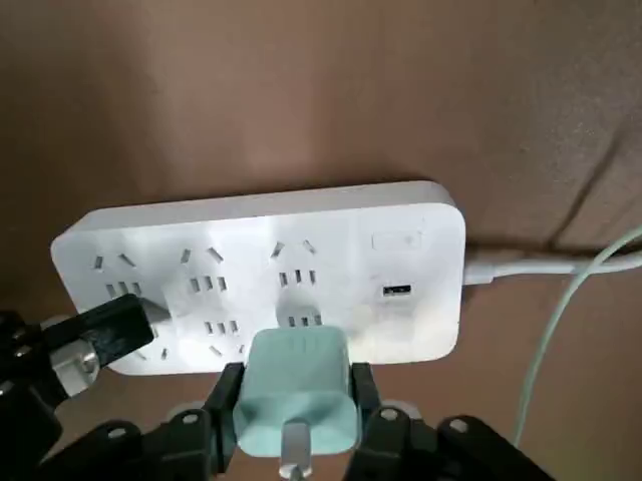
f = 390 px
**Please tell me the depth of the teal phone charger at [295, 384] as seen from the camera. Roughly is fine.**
The depth is 13 centimeters.

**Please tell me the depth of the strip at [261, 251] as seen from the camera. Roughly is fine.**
The depth is 17 centimeters.

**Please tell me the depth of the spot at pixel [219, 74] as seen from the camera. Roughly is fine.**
The depth is 16 centimeters.

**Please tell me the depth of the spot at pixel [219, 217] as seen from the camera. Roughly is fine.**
The depth is 16 centimeters.

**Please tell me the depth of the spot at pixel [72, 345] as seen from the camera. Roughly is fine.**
The depth is 16 centimeters.

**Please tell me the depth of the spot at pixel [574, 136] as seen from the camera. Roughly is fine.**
The depth is 17 centimeters.

